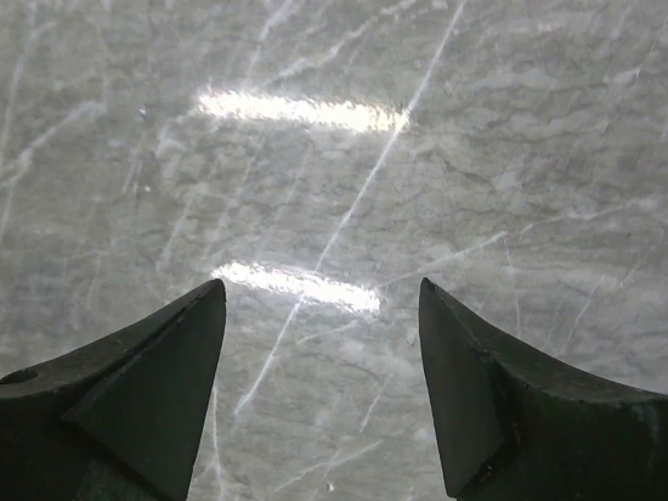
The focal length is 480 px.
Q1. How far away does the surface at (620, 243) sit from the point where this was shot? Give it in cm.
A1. That's 25.2 cm.

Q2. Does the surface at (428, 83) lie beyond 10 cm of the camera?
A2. Yes

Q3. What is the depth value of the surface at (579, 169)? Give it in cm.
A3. 25.3 cm.

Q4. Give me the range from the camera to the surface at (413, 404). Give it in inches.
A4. The camera is 11.9 in from the surface at (413, 404).

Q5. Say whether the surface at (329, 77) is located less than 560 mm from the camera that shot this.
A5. Yes

